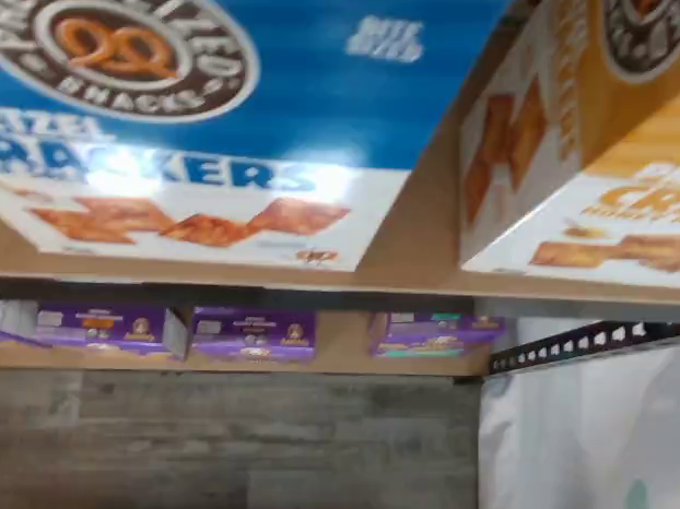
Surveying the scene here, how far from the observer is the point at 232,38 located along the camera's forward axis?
0.428 ft

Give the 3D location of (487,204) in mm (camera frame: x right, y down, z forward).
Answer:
(62, -21, 279)

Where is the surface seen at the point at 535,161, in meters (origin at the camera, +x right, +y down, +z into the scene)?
(0.067, -0.032, 0.226)

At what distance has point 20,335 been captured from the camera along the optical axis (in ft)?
2.698

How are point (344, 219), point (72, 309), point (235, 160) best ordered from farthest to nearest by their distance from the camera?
point (72, 309) > point (344, 219) > point (235, 160)

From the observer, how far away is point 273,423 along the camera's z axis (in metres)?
1.012

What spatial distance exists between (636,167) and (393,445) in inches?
35.25

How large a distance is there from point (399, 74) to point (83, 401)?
98.5cm

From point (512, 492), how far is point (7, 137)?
909 mm

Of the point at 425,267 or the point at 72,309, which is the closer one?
the point at 425,267

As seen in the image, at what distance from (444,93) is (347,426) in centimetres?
92.8

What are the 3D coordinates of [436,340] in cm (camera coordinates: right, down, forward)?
(12.1, 10.7, 81.9)

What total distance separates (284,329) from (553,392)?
0.458 metres

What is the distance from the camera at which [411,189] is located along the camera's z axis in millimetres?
328

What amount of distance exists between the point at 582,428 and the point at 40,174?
918 mm

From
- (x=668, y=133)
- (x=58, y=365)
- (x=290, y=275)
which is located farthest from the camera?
(x=58, y=365)

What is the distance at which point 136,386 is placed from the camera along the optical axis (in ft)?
3.316

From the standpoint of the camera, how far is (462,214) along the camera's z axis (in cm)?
31.8

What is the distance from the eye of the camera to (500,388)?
0.979m

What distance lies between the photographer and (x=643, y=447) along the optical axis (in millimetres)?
784

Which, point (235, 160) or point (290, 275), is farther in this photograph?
point (290, 275)

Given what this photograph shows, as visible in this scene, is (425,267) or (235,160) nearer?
(235,160)

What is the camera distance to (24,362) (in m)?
0.941
